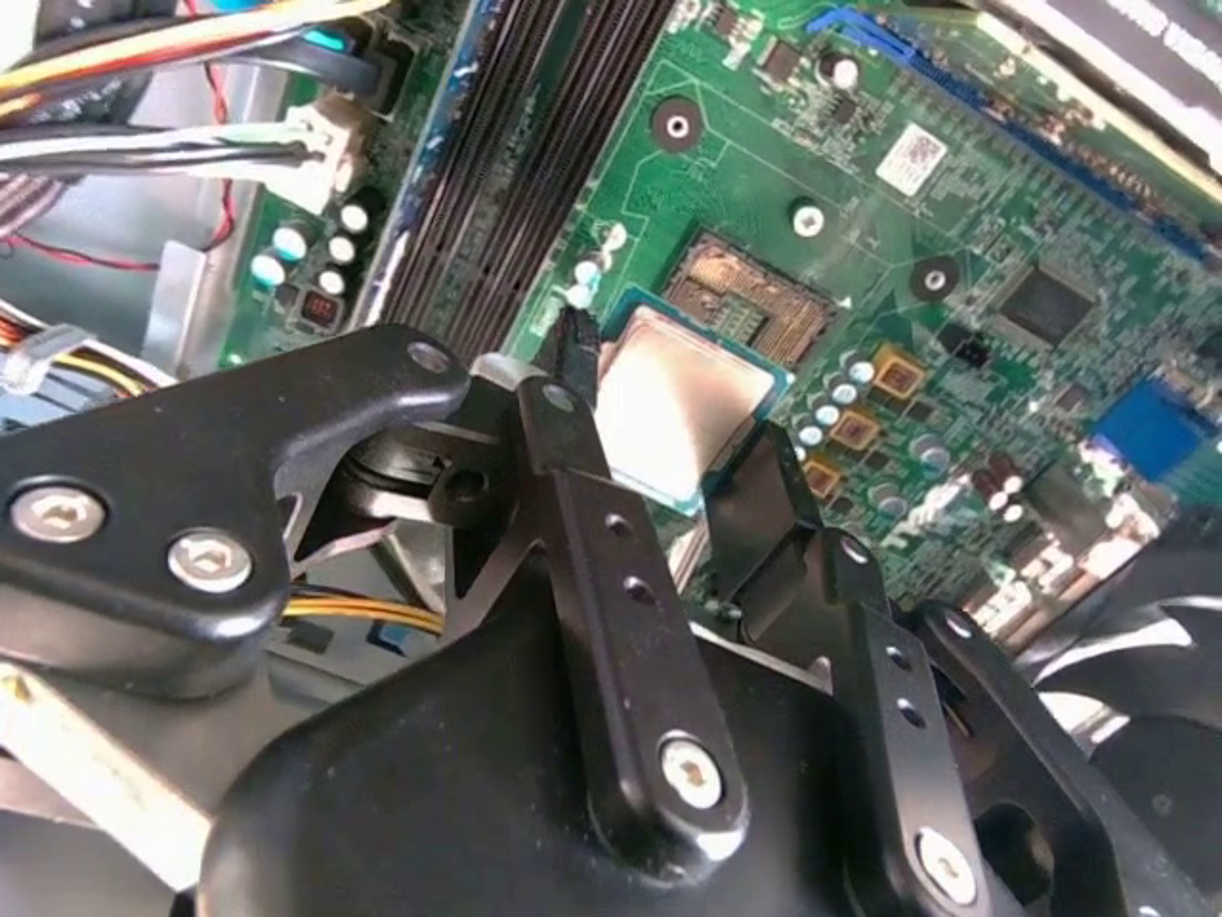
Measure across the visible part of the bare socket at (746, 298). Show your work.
Real size ≈ 4.2 cm
Opposite edges: (679, 260), (816, 339)
Apparent size = √((816 − 679)² + (339 − 260)²) = 158 px
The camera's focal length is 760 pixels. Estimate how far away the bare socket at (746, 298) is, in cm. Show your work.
Depth = focal length × real size ÷ apparent size = 760 × 4.2 ÷ 158 = 20.2 cm
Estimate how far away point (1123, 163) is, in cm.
12.3
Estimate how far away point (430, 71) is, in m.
0.162
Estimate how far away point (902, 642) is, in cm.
10.1
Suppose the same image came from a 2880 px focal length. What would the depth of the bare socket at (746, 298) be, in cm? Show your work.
Depth = focal length × real size ÷ apparent size = 2880 × 4.2 ÷ 158 = 76.6 cm
